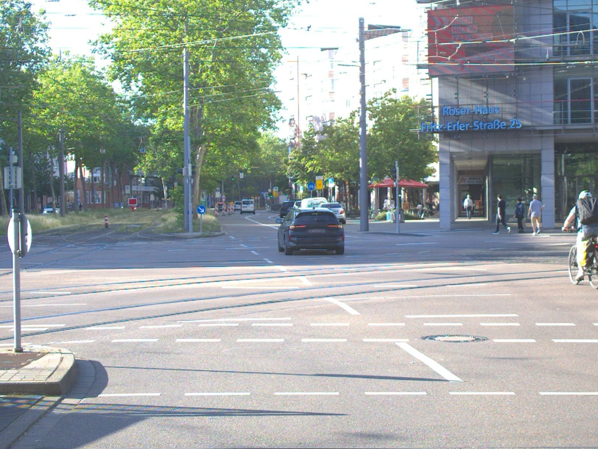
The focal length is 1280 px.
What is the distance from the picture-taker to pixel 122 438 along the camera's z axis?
8463 millimetres

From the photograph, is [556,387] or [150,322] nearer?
[556,387]

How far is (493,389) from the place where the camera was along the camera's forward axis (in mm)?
10685

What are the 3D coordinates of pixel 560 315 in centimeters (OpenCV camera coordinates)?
(354, 122, 1728)

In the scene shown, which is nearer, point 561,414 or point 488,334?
point 561,414

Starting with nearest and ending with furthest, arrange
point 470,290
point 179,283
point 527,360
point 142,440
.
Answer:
point 142,440 → point 527,360 → point 470,290 → point 179,283

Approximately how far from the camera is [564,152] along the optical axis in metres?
62.5

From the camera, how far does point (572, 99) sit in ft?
200

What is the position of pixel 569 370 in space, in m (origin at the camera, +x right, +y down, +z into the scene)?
(2.50, 1.34, 11.86)

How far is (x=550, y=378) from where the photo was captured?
37.0ft

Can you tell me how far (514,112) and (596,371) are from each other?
52462 mm

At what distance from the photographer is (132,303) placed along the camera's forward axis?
65.9ft

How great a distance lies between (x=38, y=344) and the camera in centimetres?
1433

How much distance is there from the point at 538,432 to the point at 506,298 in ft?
37.3

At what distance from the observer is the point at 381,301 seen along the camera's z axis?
19.6 meters

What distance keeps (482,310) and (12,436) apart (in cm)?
1054

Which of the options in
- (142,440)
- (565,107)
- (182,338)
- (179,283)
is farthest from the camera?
(565,107)

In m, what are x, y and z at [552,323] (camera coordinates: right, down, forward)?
(3.21, 1.25, 16.23)

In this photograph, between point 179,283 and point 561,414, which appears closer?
point 561,414

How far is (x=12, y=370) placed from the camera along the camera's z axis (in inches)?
432

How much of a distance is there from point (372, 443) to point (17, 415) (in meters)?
2.72

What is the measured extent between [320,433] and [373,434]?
36 cm

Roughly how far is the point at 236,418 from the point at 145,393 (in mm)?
1509
